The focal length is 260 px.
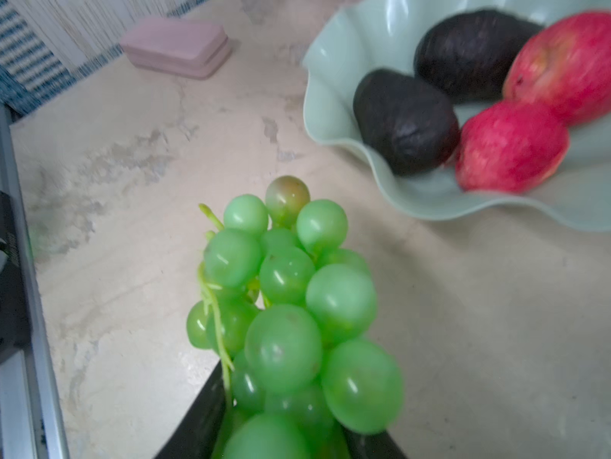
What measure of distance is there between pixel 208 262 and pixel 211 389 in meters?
0.037

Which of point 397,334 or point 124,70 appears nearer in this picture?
point 397,334

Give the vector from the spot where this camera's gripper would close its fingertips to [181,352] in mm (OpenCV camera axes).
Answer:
(-78, 32, 81)

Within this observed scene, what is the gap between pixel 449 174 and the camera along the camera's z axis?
0.206 metres

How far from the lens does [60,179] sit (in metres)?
0.271

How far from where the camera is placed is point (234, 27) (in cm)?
36.3

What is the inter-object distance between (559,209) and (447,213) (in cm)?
5.8

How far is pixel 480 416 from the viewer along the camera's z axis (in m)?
0.146

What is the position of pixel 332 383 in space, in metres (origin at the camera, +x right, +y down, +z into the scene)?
(0.007, 0.037, 0.067)

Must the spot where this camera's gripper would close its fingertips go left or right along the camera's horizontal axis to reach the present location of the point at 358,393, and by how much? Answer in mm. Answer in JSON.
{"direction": "right", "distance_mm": 22}

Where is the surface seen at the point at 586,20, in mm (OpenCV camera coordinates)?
(155, -109, 158)

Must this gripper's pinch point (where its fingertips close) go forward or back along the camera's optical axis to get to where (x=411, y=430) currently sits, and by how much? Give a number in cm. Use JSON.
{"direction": "forward", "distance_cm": 5.1}

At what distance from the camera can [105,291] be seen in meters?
0.202

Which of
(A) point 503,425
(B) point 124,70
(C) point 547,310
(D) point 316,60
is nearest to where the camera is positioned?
(A) point 503,425

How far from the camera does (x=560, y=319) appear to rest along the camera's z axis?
0.530 ft

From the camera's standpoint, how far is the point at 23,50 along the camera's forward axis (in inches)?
13.90

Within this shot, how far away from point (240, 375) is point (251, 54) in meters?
0.359

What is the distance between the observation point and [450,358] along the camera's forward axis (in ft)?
0.519

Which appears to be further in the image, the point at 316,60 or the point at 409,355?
the point at 316,60

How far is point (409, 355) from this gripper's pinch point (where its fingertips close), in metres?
0.099

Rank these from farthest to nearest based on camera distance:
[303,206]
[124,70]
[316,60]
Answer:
1. [124,70]
2. [316,60]
3. [303,206]

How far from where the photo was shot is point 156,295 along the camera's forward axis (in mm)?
196

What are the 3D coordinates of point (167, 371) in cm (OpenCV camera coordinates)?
(-9.6, 9.2, 17.0)

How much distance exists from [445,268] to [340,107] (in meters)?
0.132

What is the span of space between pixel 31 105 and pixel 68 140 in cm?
20.7

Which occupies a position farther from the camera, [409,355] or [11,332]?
[11,332]

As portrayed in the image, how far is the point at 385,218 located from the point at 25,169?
0.424 meters
